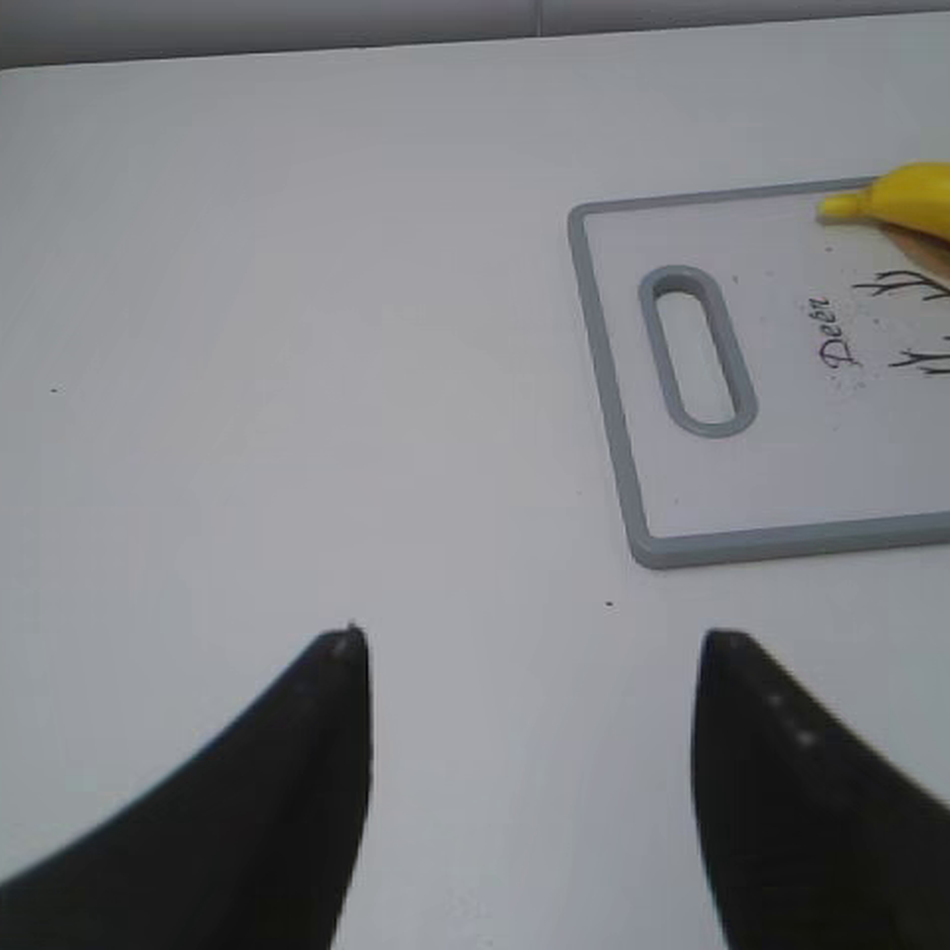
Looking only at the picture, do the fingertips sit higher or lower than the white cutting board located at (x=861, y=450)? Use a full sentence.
In the picture, the fingertips appear lower than the white cutting board located at (x=861, y=450).

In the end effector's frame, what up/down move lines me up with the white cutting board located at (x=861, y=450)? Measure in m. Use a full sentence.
In the tool frame, the vertical correction needed to align with the white cutting board located at (x=861, y=450) is 0.074 m down.

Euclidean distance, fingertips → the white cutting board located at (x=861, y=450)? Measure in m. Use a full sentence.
From the end effector fingertips to the white cutting board located at (x=861, y=450) it is 0.331 m.

